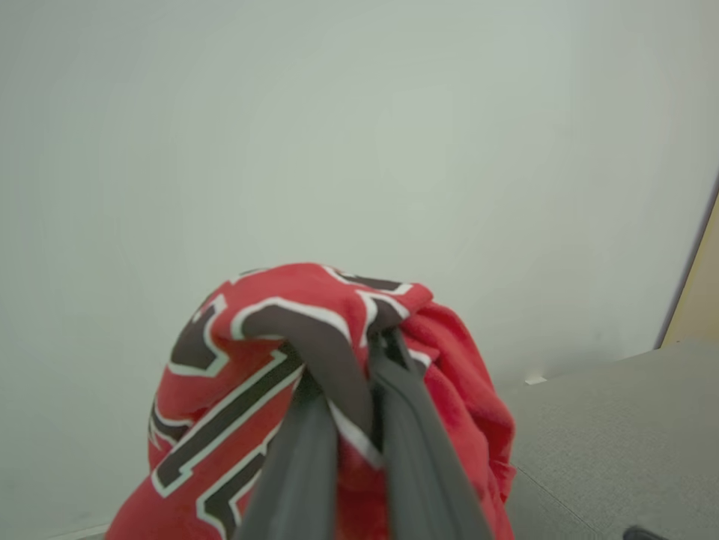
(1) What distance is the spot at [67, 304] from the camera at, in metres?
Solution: ~0.47 metres
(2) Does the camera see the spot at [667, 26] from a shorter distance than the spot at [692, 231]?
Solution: yes
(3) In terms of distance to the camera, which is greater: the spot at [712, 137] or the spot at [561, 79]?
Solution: the spot at [712, 137]
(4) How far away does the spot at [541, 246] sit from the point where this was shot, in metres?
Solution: ~0.93 metres
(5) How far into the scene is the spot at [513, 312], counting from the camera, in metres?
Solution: ~0.95 metres
